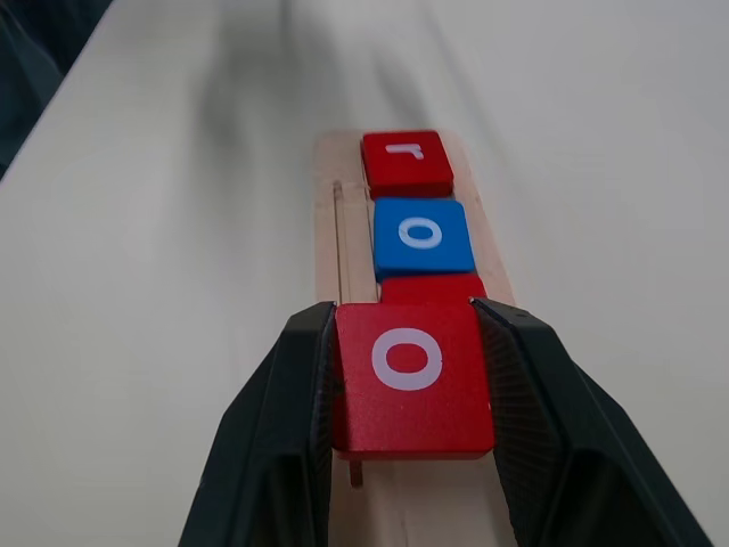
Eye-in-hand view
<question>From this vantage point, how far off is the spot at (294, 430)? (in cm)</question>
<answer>Roughly 6.2 centimeters</answer>
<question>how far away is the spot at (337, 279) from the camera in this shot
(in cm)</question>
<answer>Roughly 13.6 centimeters</answer>
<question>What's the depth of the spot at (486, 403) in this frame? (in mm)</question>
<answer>Roughly 85 millimeters</answer>
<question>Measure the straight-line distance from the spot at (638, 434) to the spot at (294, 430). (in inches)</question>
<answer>Roughly 1.9 inches</answer>
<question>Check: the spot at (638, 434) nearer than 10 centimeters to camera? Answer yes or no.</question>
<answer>Yes</answer>
